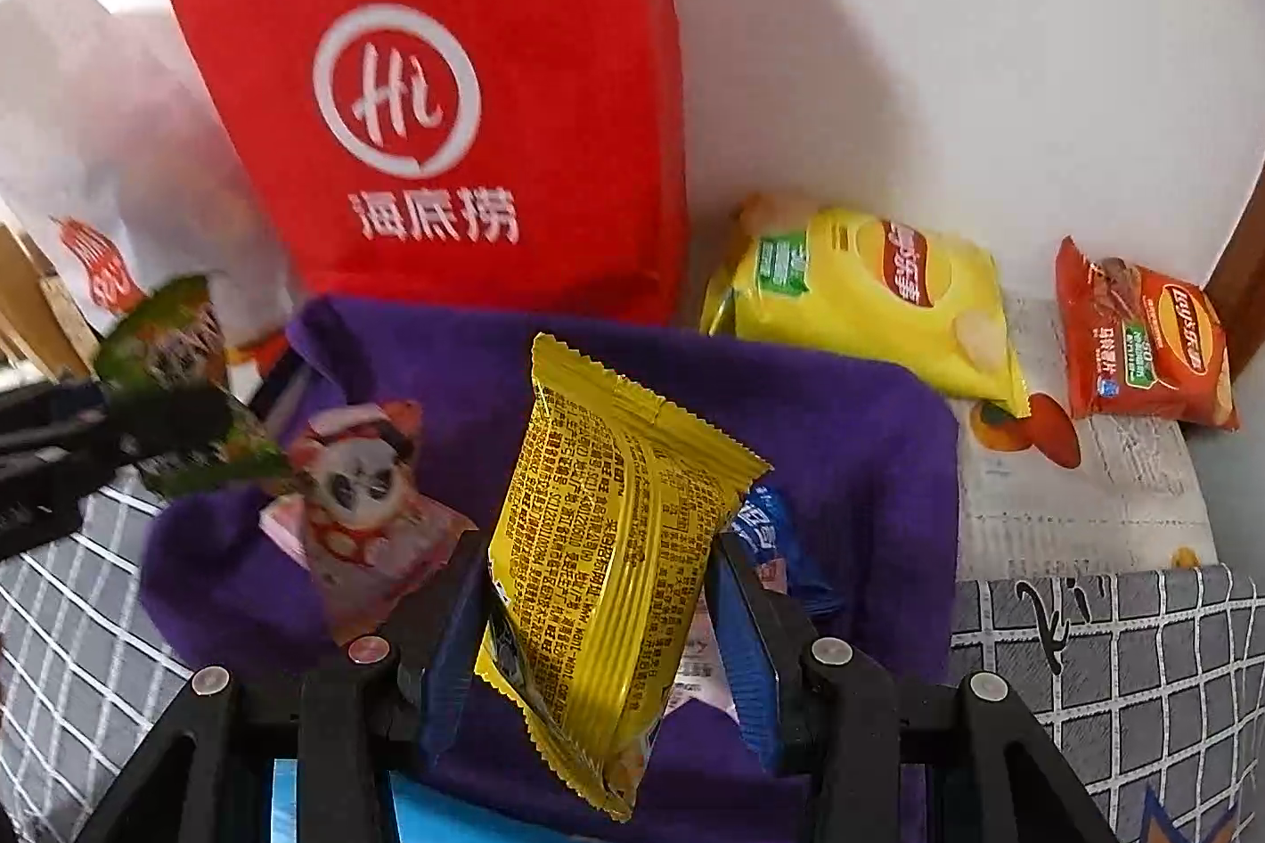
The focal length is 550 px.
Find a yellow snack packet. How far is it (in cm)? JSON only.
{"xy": [616, 556], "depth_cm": 9.0}
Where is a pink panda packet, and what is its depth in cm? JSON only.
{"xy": [368, 521], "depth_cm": 18.7}
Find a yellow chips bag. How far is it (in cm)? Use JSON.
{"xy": [876, 299], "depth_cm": 25.1}
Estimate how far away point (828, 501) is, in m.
0.221
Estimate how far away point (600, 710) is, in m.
0.087
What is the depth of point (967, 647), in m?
0.173
